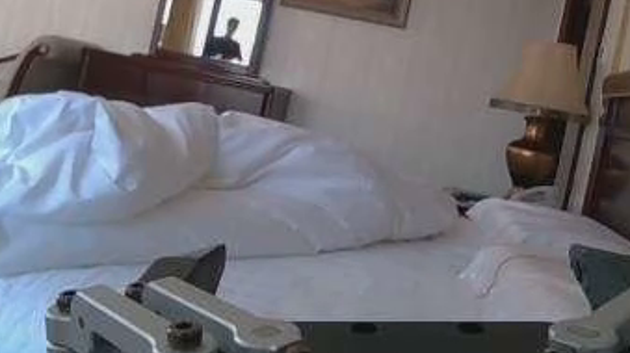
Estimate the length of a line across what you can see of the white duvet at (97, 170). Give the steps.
Actual span ≈ 26.4 cm
Endpoints: (84, 97), (114, 263)
Apparent span = √((114 − 84)² + (263 − 97)²) = 169 px
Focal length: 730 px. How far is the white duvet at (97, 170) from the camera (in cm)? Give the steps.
Distance from the camera = focal length × actual span ÷ apparent span = 730 × 26.4 ÷ 169 = 114.0 cm
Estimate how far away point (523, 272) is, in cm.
130.9
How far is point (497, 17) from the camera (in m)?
4.435
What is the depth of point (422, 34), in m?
4.473
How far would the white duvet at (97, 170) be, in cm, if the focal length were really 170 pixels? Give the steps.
Distance from the camera = focal length × actual span ÷ apparent span = 170 × 26.4 ÷ 169 = 26.6 cm
